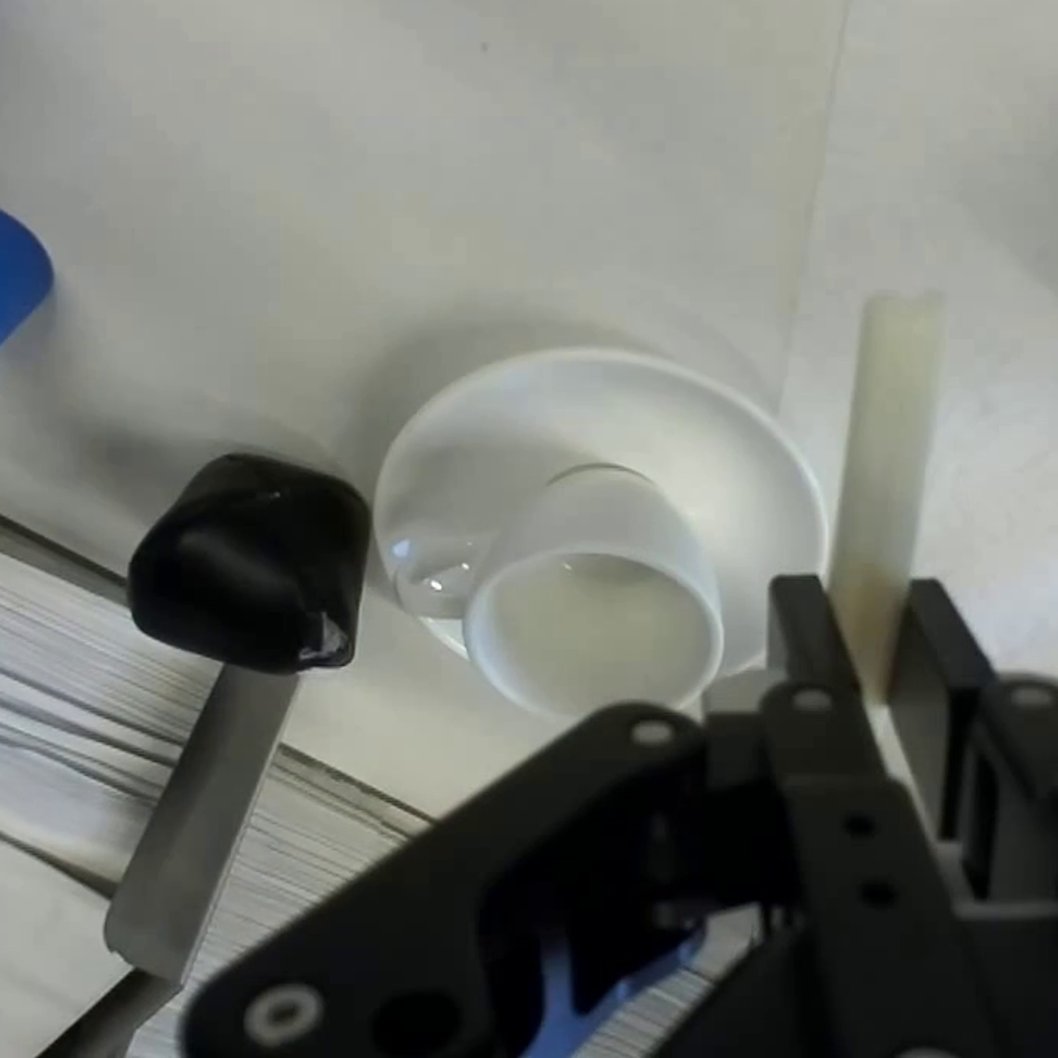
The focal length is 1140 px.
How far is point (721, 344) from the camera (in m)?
0.288
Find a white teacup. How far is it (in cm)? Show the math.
Pixel: (580, 595)
Opposite edges: (467, 649), (707, 556)
Span in the image = sqrt((707 - 467)**2 + (649 - 556)**2) = 257 px
Physical span ~ 6.2 cm
Depth = focal length * physical span / span in the image = 1140 * 6.2 / 257 = 27.5 cm
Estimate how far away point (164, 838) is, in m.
0.301
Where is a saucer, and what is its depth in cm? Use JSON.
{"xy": [566, 409], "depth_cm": 28.7}
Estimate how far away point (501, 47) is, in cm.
24.5
